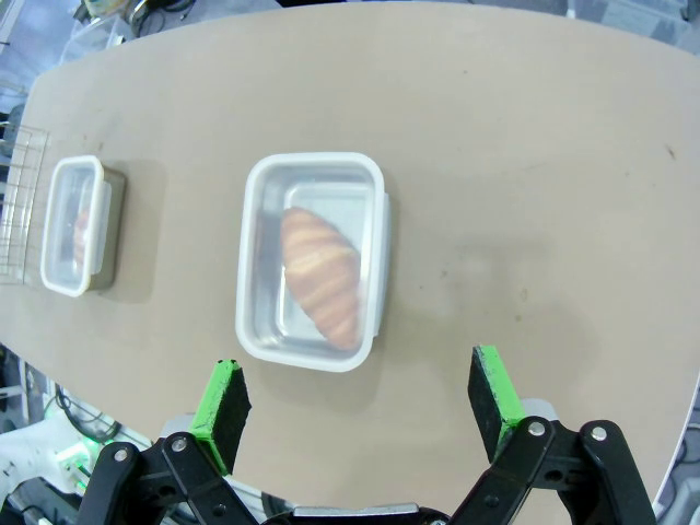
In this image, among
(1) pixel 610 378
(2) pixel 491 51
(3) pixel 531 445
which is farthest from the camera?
(2) pixel 491 51

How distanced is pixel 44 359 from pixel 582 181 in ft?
2.771

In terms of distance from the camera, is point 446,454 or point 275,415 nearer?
point 446,454

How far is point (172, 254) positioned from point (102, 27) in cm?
203.4

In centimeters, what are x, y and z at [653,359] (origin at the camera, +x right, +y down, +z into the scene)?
(30.0, 8.7, 30.4)

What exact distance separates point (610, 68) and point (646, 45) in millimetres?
69

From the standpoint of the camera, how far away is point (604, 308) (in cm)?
32.1

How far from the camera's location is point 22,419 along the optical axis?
5.705 feet

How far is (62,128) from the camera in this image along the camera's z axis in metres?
0.545

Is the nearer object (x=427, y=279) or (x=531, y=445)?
(x=531, y=445)

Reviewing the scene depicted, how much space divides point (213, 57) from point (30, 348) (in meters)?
0.621

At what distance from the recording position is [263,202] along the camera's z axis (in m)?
0.369

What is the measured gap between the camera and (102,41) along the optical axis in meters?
1.614

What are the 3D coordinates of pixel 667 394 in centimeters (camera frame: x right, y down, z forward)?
(32.3, 12.6, 29.6)

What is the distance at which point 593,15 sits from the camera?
1.006 metres

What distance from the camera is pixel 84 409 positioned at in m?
0.702

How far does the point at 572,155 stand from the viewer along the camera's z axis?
1.082 ft

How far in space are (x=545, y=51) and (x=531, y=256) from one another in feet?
0.715

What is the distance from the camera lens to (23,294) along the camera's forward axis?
574mm

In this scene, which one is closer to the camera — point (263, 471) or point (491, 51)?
point (491, 51)

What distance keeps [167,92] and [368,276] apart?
37.9cm

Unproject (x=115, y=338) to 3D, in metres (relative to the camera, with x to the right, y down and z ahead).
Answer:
(-0.333, 0.096, 0.487)

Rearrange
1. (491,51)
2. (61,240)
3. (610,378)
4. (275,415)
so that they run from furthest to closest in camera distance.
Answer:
1. (61,240)
2. (275,415)
3. (491,51)
4. (610,378)
